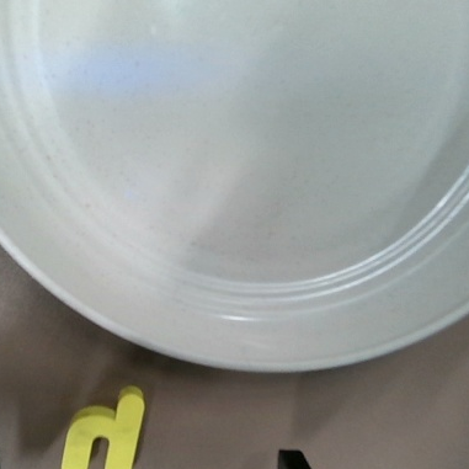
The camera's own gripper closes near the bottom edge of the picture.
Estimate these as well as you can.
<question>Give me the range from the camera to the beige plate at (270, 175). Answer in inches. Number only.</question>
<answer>5.9</answer>
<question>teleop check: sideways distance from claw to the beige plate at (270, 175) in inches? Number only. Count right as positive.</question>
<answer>1.6</answer>
